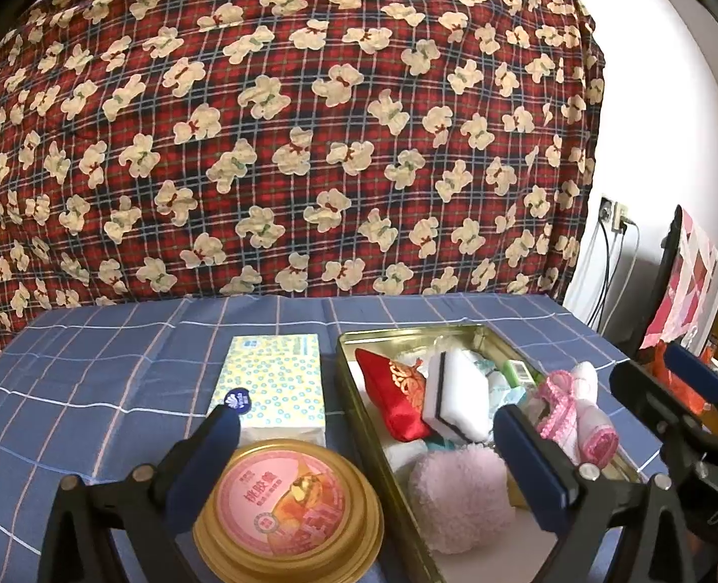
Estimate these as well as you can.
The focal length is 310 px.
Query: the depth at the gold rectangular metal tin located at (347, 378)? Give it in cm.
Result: It's about 26.7 cm away.
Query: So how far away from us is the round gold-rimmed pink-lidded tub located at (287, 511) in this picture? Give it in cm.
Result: About 13.4 cm.
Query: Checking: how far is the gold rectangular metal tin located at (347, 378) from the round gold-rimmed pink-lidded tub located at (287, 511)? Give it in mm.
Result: They're about 143 mm apart.
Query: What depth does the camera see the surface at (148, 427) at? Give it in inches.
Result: I'd estimate 8.7 in.
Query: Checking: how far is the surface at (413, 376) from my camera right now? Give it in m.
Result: Close to 0.212 m.
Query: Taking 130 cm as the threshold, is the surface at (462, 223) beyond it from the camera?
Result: no
